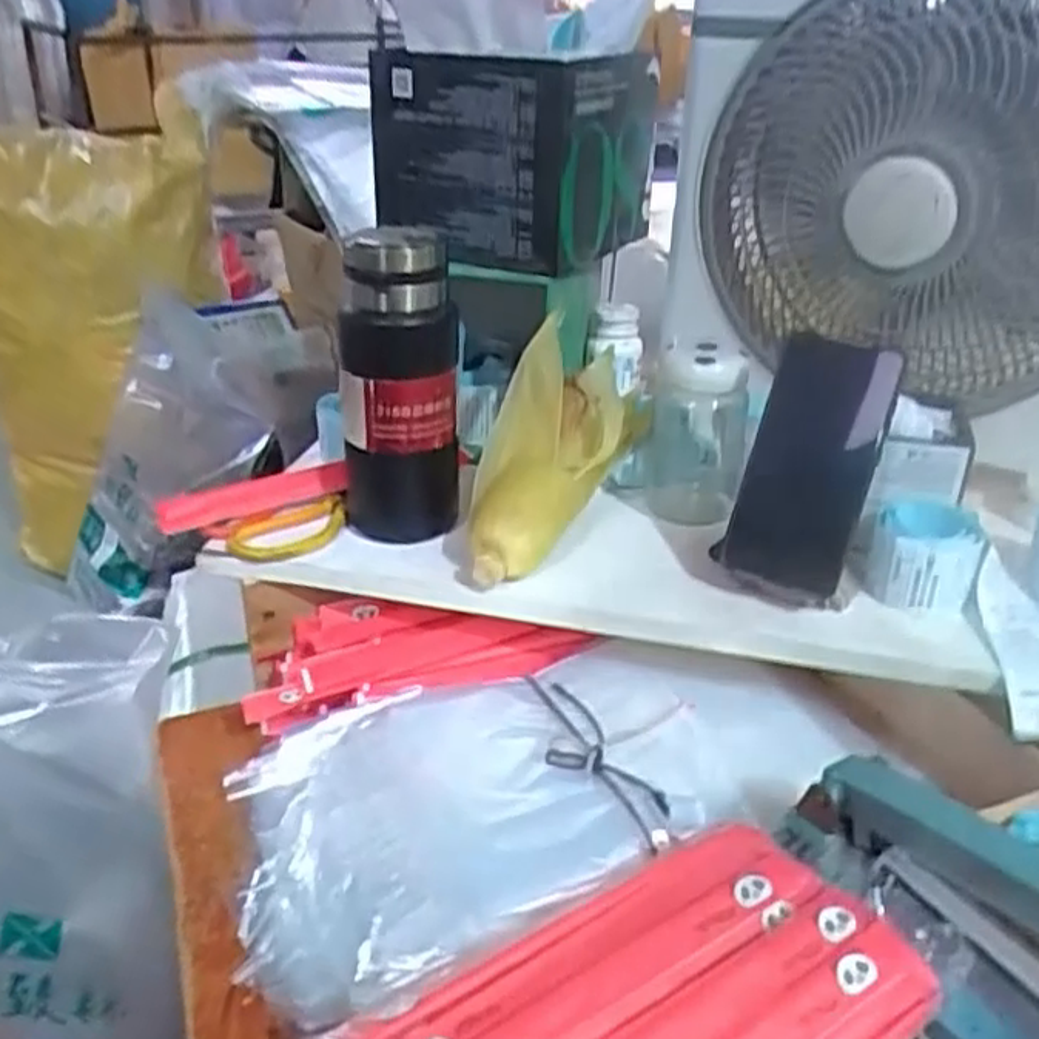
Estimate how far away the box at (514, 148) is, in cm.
79.2
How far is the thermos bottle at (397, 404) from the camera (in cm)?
69.8
